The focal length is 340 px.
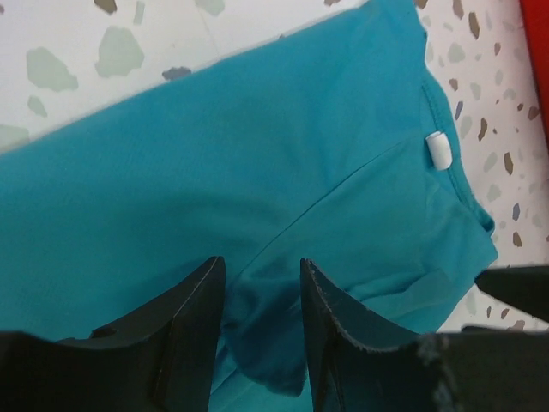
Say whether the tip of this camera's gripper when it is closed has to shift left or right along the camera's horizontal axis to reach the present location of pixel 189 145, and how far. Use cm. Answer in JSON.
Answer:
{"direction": "left", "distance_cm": 3.1}

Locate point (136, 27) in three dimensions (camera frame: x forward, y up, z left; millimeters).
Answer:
(148, 81, 64)

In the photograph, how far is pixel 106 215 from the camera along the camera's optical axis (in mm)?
132

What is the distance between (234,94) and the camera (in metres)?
0.156

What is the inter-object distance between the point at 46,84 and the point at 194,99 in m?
0.058

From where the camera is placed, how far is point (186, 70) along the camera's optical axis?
0.523 feet

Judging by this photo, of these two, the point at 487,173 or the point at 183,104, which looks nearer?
the point at 183,104

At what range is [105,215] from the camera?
13.2 centimetres

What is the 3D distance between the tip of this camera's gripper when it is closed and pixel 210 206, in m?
0.034

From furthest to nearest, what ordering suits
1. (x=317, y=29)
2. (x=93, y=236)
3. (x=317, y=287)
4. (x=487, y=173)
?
(x=487, y=173) > (x=317, y=29) > (x=93, y=236) > (x=317, y=287)

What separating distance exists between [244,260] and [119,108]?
0.281 ft

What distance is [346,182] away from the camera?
0.605ft

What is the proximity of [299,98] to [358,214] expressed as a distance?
0.238ft

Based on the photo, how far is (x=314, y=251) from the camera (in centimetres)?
18.0

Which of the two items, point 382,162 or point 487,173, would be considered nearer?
point 382,162

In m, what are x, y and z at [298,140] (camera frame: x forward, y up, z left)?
(0.169, 0.034, -0.009)

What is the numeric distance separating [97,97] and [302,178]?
0.328 feet

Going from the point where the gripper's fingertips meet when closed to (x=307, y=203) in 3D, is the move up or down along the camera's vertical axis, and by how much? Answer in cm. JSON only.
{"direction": "up", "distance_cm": 2.7}

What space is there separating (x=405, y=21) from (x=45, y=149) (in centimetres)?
20.5

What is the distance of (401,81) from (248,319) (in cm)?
16.5

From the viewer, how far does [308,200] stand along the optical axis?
17.4 cm

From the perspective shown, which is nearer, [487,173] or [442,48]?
[442,48]

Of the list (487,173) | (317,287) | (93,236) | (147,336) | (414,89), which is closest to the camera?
(147,336)

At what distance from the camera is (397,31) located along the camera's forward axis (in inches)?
7.88

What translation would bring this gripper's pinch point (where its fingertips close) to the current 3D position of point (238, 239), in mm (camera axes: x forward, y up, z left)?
(8, 10, 11)

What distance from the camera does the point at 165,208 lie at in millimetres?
141

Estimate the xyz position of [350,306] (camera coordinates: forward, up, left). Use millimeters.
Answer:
(89, -26, -19)
